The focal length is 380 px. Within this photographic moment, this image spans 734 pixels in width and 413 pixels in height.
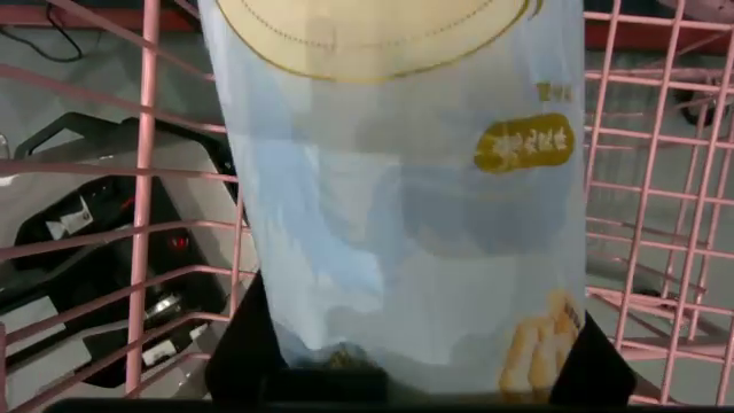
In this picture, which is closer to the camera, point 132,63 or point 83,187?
point 83,187

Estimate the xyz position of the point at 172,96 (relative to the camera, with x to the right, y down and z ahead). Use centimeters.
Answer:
(-42.0, -24.6, 81.6)

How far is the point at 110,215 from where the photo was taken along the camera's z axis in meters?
0.655

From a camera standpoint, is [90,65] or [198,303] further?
[90,65]

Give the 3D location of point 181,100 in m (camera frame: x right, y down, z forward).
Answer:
(-0.398, -0.237, 0.813)

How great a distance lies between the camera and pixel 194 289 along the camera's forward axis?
0.602m

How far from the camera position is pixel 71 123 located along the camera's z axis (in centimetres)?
64.2

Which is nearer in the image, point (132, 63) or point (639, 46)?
point (639, 46)

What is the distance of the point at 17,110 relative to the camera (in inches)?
34.91

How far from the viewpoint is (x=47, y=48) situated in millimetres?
865

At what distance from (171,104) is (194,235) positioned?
1.250 ft

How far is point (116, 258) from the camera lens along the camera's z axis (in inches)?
25.77

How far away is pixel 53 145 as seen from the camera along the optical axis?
0.689 meters

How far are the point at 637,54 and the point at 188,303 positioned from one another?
33.78 inches

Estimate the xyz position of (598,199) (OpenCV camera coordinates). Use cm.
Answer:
(44.3, -1.9, 70.2)

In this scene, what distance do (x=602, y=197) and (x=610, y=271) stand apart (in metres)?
0.138

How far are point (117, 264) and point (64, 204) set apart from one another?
0.149m

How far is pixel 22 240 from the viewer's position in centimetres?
65.5

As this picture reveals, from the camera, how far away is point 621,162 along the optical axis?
26.98 inches

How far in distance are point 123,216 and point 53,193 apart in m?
0.123

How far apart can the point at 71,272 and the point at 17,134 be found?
0.537 meters
